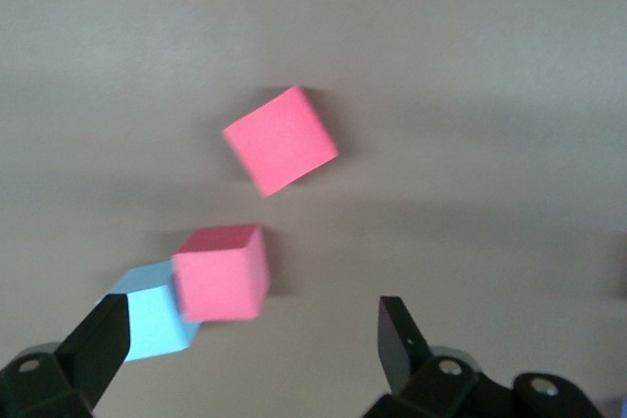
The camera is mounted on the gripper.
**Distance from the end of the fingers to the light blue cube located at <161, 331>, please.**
About 21.7 centimeters

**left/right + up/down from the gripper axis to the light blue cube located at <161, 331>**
8.8 centimeters left, 9.4 centimeters down

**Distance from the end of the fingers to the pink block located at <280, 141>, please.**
About 16.4 centimeters

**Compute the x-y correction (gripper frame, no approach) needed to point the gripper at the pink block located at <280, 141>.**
1.0 centimeters right, 6.2 centimeters up

